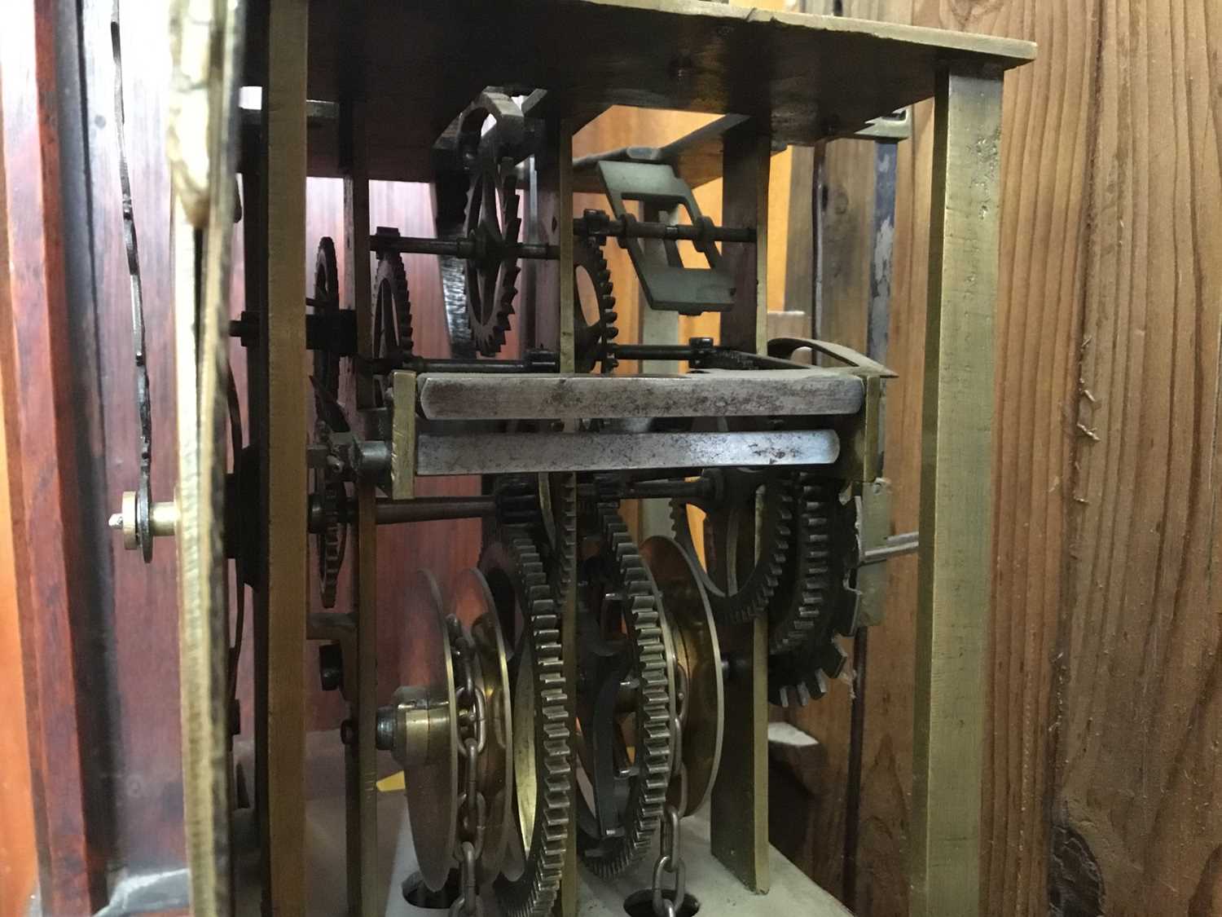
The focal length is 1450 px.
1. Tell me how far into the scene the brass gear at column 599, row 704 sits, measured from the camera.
273 mm
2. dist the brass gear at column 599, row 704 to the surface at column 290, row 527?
88 mm
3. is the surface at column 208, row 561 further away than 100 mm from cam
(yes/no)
yes
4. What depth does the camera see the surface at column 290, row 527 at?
205 mm
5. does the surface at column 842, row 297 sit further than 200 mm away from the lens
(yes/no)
yes
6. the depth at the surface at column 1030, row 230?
278 mm
